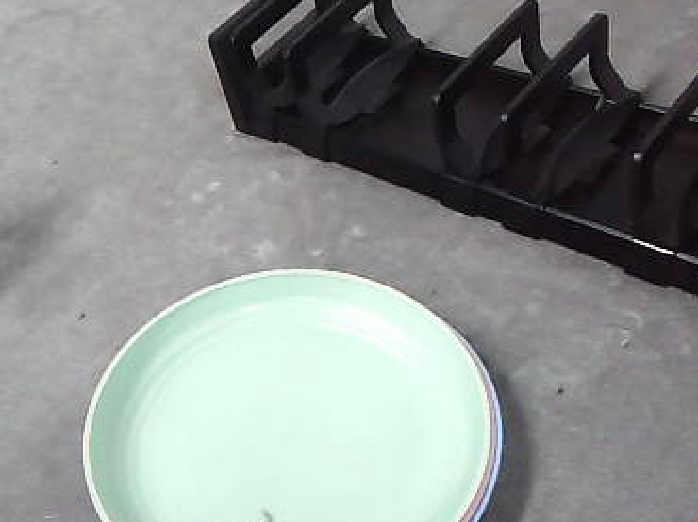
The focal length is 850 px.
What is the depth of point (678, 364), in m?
0.426
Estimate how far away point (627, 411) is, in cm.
41.7
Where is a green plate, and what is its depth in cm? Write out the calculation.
Location: (299, 400)
Edge pixels: (83, 452), (499, 432)
Apparent size = √((499 - 83)² + (452 - 432)²) = 416 px
Physical size ≈ 20.7 cm
Depth = focal length · physical size / apparent size = 850 · 20.7 / 416 = 42.3 cm
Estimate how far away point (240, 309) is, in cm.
48.8
